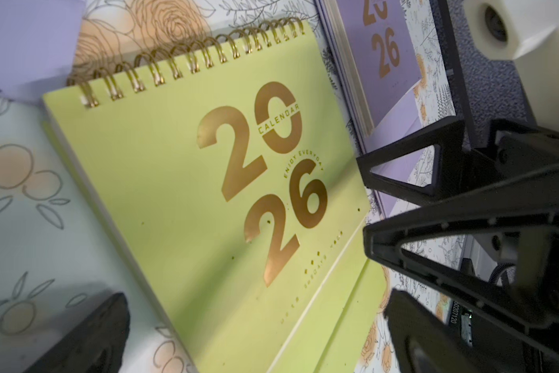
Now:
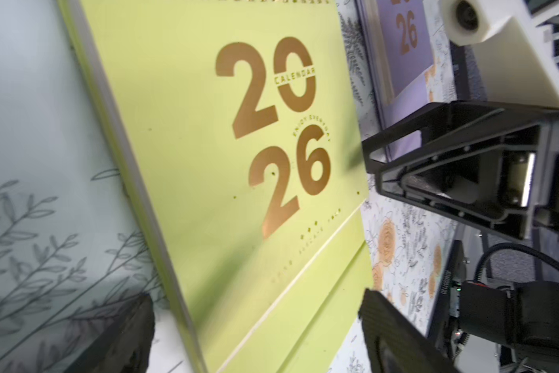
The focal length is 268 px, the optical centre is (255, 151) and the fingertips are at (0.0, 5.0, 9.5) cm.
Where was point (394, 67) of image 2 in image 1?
[371, 94]
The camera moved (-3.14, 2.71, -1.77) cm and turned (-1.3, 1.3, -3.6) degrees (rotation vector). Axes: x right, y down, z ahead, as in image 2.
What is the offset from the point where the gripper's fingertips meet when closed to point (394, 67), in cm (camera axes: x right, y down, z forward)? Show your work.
In image 1: (371, 94)
Lens distortion: small, but non-square pixels can throw off triangulation
Depth by eye ≈ 25.2 cm
Right of the camera ≈ 13.1 cm
Down from the camera ≈ -7.4 cm
Offset = (right, down, depth) − fingertips = (13.1, -7.4, 25.2) − (0.0, 5.0, 9.5) = (13.1, -12.4, 15.7) cm
Between the fingers? no
